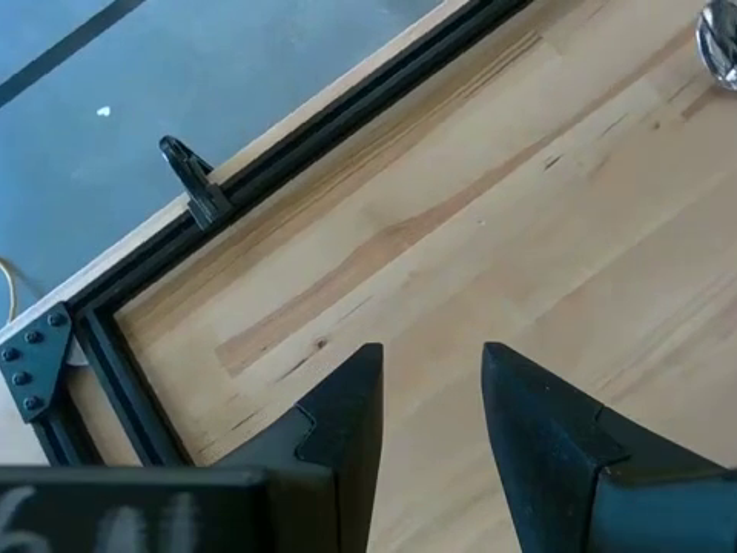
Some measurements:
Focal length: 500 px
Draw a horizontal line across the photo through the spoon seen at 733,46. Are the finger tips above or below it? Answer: Below.
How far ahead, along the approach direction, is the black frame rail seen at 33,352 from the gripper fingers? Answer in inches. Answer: 8.2 in.
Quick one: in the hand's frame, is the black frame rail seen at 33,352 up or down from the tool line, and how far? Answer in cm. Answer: Down by 10.8 cm.
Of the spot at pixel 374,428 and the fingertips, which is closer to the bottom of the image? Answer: The spot at pixel 374,428.
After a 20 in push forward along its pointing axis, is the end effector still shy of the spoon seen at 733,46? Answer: Nope.
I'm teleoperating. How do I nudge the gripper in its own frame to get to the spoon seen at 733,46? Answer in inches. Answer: Right by 8.5 in / up by 3.6 in / forward by 10.5 in.
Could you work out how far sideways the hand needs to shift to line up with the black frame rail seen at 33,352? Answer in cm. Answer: Left by 26.2 cm.
